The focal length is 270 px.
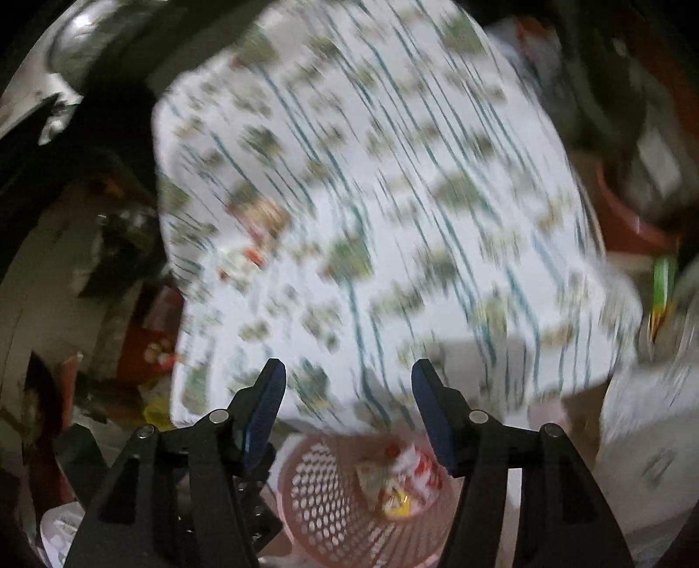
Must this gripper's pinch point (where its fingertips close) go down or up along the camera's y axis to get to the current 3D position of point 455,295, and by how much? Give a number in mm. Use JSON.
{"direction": "up", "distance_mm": 35}

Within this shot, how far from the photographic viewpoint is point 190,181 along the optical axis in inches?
12.83

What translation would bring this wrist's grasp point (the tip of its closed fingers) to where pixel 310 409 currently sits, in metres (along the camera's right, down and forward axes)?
(-0.037, 0.071, 0.103)

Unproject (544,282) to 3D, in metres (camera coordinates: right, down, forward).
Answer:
(0.174, -0.010, 0.195)

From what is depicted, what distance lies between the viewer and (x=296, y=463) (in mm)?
314

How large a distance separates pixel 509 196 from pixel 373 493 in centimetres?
53.5

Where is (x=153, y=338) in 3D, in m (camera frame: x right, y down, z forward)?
(-0.502, 0.115, 0.546)

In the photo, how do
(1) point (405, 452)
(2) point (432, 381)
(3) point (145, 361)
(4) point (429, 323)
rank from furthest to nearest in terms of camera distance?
(3) point (145, 361)
(1) point (405, 452)
(4) point (429, 323)
(2) point (432, 381)

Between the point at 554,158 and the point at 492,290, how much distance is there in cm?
23.6

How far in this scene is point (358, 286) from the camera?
27.7 cm

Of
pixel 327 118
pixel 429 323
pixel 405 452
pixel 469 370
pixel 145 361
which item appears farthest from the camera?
pixel 145 361

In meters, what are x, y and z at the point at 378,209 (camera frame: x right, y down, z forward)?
(0.036, -0.107, 0.329)

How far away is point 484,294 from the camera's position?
21.6 cm

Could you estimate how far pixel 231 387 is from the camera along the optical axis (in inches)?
10.77

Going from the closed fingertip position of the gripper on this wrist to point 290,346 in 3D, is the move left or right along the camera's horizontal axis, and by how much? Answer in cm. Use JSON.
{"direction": "left", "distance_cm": 6.2}

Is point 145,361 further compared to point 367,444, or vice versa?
point 145,361

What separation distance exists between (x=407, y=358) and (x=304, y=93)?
355 millimetres

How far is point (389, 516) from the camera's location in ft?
1.24

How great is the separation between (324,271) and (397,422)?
0.603 feet

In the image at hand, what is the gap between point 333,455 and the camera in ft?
1.25

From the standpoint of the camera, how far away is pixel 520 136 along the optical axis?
0.28 m

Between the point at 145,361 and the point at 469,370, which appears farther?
the point at 145,361

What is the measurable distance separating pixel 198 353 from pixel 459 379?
32.4cm

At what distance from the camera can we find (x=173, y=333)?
596 mm

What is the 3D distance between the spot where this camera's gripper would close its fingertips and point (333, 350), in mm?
122

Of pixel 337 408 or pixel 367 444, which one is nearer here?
pixel 337 408

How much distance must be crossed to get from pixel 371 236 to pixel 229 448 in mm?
274
